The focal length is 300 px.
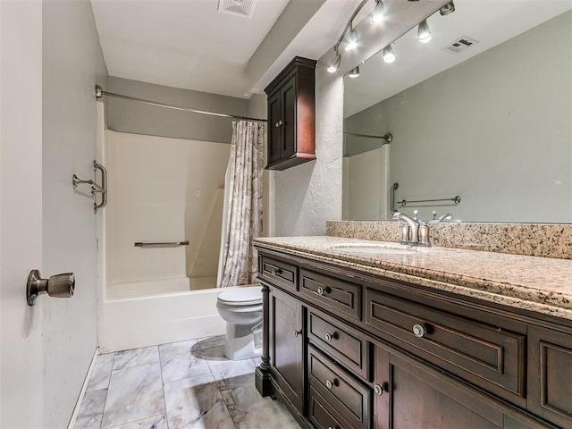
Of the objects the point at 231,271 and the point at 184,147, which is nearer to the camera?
the point at 231,271

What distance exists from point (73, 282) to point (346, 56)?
1981 millimetres

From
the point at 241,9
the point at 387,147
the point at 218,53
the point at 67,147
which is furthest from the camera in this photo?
the point at 218,53

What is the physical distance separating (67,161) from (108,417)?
1.33 metres

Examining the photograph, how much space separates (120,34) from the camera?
2342 millimetres

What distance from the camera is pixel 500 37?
1.14 metres

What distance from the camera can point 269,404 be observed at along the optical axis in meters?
1.66

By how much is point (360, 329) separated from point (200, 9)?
226 centimetres

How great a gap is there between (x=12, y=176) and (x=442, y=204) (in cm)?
146

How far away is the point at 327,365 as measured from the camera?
3.78 ft

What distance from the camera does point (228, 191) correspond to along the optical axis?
2.81m

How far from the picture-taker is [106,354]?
2238 millimetres

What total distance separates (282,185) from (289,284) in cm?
136

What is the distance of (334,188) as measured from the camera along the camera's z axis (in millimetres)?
2102

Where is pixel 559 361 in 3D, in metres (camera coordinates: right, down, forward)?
(0.45, 0.24, 0.49)

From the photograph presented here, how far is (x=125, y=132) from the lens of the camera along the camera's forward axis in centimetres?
310

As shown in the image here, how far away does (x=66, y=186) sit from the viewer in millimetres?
1429

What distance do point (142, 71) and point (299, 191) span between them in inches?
81.2

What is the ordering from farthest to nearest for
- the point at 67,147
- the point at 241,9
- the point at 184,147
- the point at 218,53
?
the point at 184,147
the point at 218,53
the point at 241,9
the point at 67,147

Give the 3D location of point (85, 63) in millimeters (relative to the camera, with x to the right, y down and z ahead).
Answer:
(-1281, -962, 1890)

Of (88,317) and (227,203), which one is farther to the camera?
(227,203)

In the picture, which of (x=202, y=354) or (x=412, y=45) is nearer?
(x=412, y=45)

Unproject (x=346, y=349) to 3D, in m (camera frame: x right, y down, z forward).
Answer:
(0.21, 0.47, 1.04)
